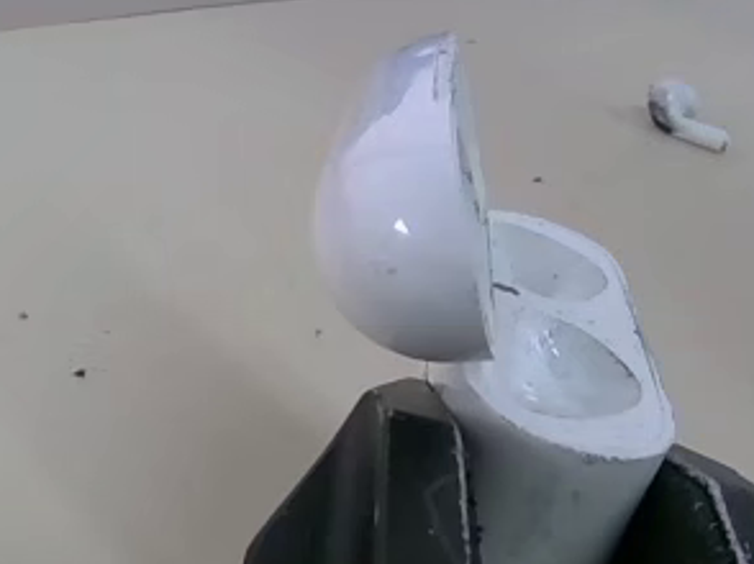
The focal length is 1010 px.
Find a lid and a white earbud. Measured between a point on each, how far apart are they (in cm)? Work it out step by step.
Lid: pixel (401, 234), depth ≈ 7.0 cm
White earbud: pixel (675, 103), depth ≈ 31.9 cm
Offset in the image plane ≈ 11.5 cm
Depth offset = 31.9 - 7.0 = 24.9 cm
Total distance = √(offset in the image plane² + depth offset²) = √(11.5² + 24.9²) = 27.4 cm
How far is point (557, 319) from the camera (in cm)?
9.3
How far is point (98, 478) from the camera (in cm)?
16.3
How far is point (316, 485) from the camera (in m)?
0.075
